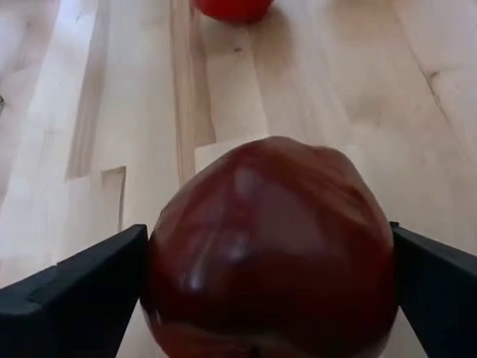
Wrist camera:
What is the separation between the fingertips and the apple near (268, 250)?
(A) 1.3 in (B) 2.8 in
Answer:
A
